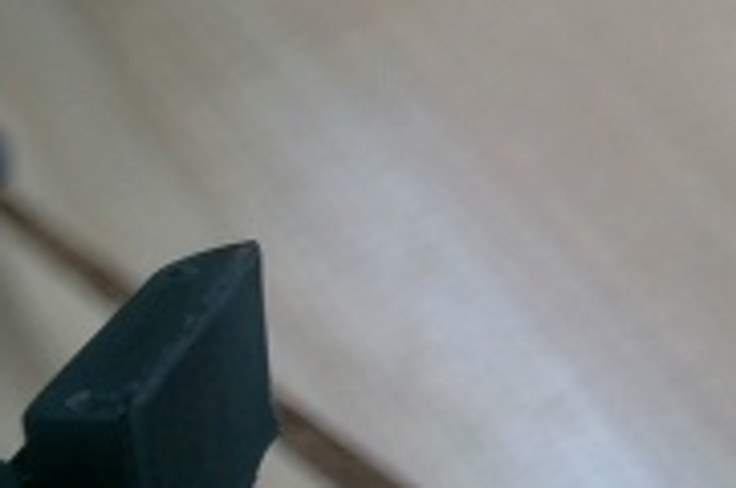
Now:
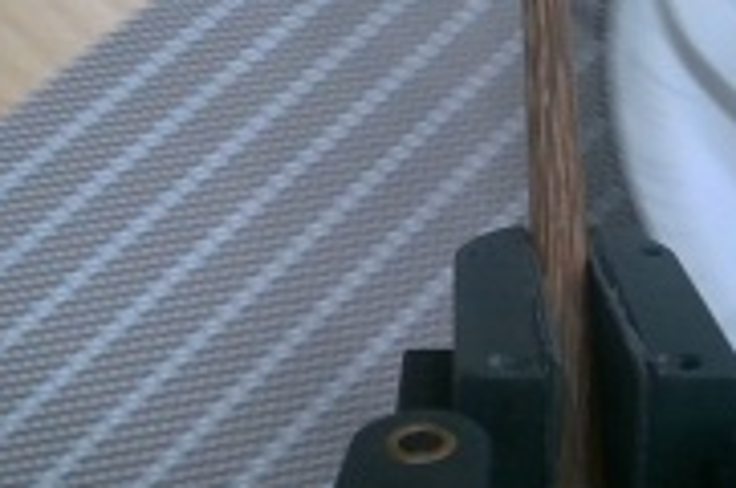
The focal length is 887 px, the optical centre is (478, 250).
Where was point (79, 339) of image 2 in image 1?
out of view
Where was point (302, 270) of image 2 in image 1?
out of view
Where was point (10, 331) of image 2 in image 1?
out of view
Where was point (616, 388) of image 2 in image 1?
on the gripper
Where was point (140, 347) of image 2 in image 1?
out of view
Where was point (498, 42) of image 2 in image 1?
out of view
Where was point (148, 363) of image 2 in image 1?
out of view
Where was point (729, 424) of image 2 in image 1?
on the gripper
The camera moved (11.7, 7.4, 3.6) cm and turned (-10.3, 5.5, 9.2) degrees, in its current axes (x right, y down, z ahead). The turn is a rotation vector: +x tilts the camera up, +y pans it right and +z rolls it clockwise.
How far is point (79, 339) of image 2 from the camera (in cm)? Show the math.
Match in image 1: out of view, so can't triangulate
Depth: about 16.6 cm
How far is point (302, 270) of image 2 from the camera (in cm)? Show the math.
Match in image 1: out of view, so can't triangulate
Depth: about 17.3 cm
